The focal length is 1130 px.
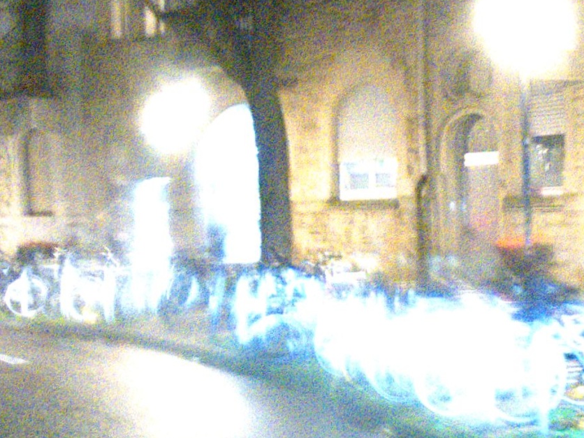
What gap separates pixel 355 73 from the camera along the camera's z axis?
802 inches

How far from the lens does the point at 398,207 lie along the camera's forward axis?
1926 centimetres

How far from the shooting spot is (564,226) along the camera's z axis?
1597 cm

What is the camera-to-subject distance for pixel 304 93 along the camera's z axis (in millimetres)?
21658

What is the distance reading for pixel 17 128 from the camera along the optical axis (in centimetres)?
2878

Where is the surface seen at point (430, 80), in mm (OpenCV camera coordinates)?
(2297, -2181, 18574)

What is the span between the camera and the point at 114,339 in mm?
16244

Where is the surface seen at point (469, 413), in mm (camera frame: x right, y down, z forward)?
(1396, 1453, 8801)

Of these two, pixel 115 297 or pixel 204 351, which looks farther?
pixel 115 297

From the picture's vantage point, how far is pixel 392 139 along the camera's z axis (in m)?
19.9

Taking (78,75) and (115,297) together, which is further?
(78,75)

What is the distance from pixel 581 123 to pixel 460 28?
3.11 m

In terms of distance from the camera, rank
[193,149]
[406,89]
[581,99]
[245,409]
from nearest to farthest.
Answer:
[245,409]
[581,99]
[406,89]
[193,149]

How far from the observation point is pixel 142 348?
1542cm

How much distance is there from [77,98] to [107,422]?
62.5 ft

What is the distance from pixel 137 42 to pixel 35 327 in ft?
31.1

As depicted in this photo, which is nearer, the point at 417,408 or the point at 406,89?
the point at 417,408

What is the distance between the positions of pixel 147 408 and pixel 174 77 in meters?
15.9

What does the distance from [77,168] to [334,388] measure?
58.2 ft

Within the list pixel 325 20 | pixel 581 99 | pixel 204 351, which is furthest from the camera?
pixel 325 20

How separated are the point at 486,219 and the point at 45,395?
370 inches

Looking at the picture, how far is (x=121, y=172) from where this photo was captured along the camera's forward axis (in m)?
26.8

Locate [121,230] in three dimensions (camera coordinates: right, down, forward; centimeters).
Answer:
(-396, 27, 2652)
